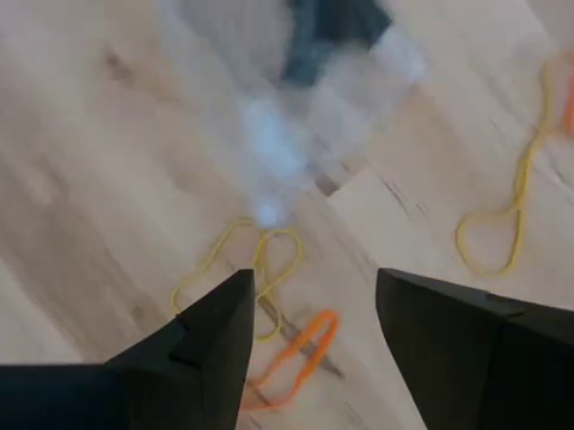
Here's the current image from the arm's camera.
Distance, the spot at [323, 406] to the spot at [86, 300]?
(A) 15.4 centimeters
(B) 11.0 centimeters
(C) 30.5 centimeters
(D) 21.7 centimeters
(A) 15.4 centimeters
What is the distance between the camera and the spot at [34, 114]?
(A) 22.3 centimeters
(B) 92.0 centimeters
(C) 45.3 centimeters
(A) 22.3 centimeters
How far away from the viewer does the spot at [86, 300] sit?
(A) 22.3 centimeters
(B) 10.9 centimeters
(A) 22.3 centimeters
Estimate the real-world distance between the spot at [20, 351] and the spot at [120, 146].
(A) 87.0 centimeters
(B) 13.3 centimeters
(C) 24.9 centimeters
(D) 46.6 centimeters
(B) 13.3 centimeters
